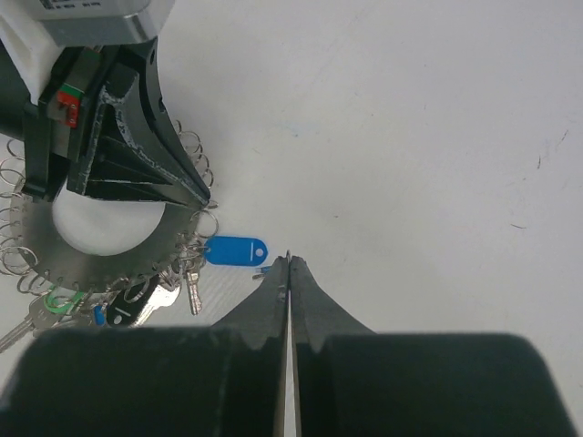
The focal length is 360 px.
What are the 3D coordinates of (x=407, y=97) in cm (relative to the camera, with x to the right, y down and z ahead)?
(10.6, -11.6, 32.5)

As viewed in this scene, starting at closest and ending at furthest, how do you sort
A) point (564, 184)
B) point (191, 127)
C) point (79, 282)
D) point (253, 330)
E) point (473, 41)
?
1. point (253, 330)
2. point (79, 282)
3. point (191, 127)
4. point (564, 184)
5. point (473, 41)

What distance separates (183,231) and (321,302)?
0.202 meters

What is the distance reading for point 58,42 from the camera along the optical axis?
0.137 meters

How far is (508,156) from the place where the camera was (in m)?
0.322

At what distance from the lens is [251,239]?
10.91 inches

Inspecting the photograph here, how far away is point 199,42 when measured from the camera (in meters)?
0.315

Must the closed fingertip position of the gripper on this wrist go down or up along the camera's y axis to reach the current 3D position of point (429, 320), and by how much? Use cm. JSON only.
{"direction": "down", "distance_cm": 5.9}

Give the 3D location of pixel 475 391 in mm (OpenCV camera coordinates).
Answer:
(16, 14, 30)

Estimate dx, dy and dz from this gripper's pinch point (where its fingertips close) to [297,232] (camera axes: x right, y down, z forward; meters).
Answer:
(0.005, -0.010, 0.135)

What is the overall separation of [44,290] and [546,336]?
388 mm

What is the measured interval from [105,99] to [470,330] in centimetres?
29.1

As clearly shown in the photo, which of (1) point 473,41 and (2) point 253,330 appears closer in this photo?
(2) point 253,330

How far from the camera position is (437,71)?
0.336m

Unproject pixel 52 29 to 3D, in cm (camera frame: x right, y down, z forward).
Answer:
(-9.0, -7.2, 13.2)

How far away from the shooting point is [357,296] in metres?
0.277

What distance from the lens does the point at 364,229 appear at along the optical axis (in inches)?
11.44

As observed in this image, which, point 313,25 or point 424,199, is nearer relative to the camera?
point 424,199

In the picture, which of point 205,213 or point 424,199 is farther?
point 424,199

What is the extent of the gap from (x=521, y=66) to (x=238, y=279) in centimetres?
34.3

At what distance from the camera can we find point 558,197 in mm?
317

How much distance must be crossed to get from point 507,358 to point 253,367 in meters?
0.028

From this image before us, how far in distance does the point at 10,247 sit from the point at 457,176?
14.23 inches

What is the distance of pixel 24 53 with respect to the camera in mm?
141

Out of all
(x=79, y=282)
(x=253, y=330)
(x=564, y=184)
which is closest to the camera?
(x=253, y=330)

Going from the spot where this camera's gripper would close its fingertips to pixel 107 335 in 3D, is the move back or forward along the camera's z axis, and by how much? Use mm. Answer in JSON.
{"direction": "back", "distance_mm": 116}

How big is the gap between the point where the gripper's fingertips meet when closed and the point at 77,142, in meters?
0.117
